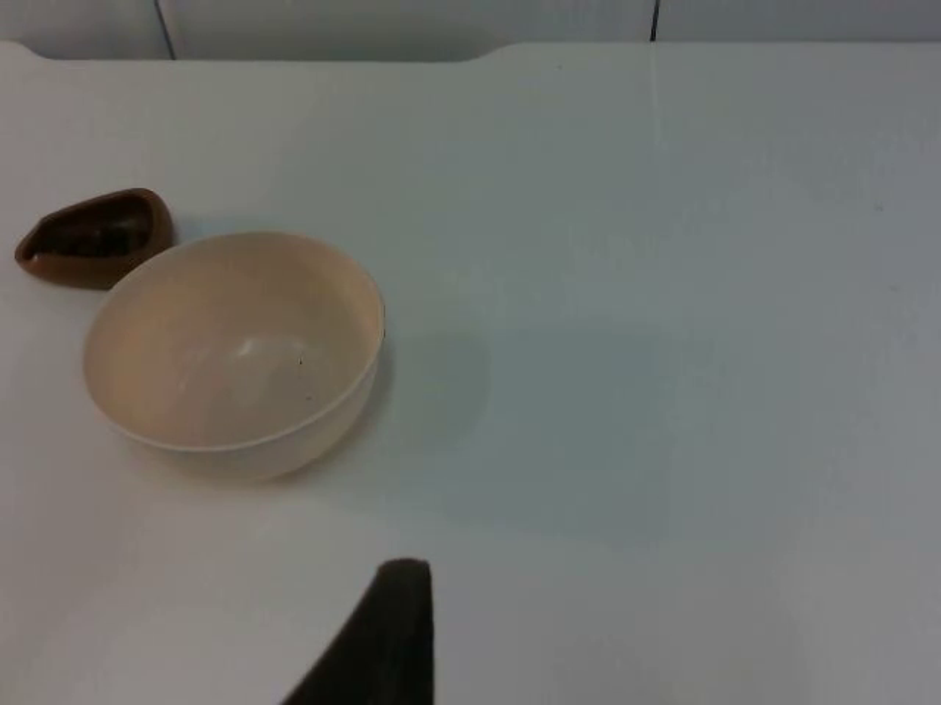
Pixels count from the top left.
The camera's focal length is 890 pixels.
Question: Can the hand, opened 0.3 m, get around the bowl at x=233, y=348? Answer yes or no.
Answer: Yes

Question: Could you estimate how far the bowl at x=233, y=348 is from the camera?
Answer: 0.508 m

